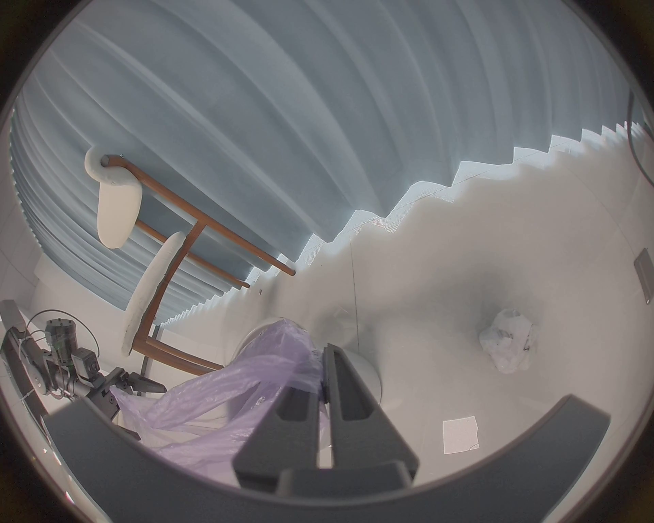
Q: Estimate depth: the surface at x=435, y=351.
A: 30.2 centimeters
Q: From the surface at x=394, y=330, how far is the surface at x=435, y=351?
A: 10.2 centimeters
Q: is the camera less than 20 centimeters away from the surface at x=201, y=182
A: no
